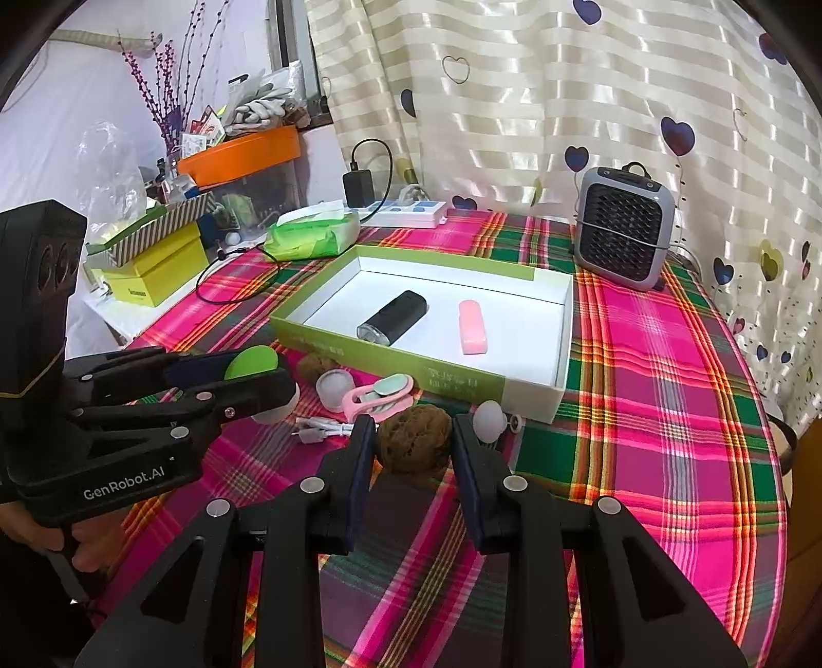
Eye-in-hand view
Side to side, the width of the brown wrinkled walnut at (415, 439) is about 25 mm.
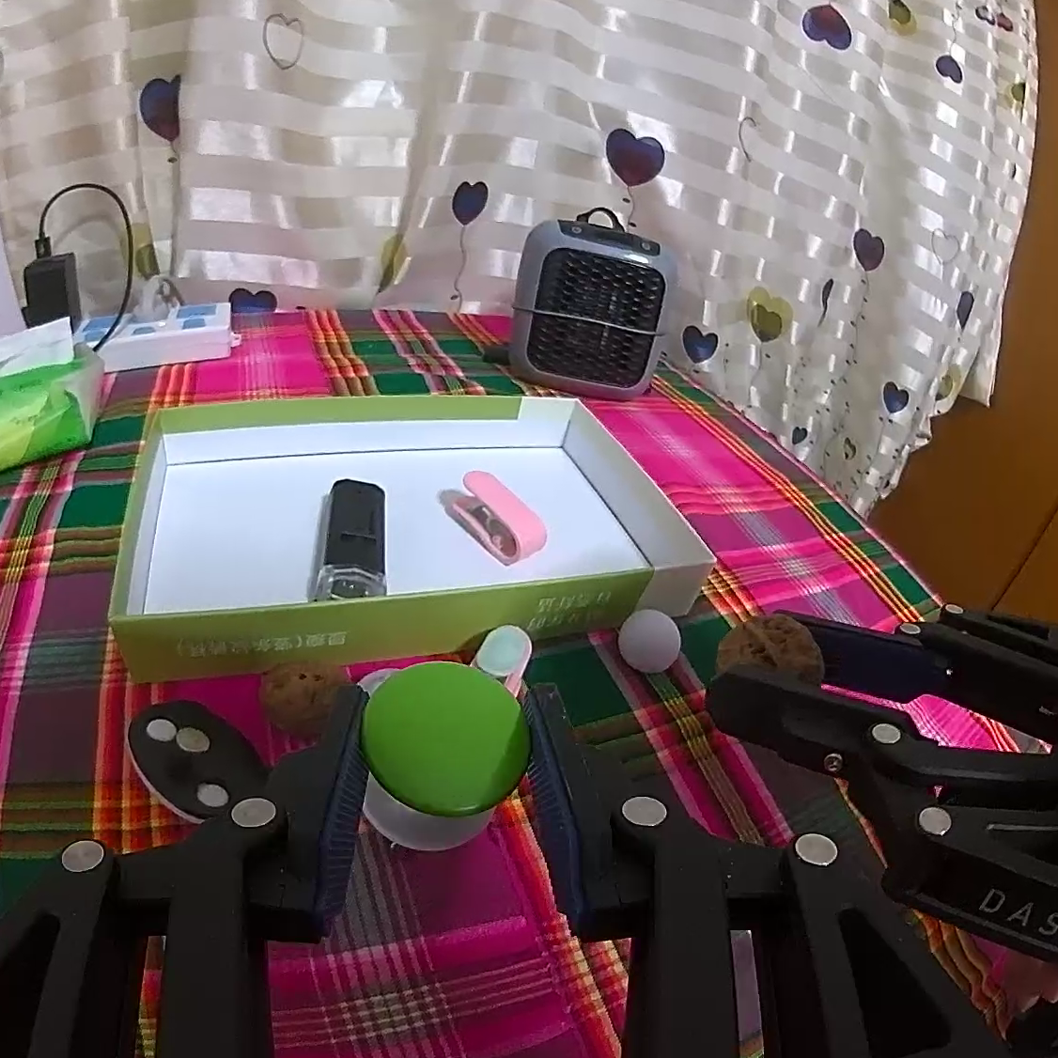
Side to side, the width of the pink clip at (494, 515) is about 27 mm.
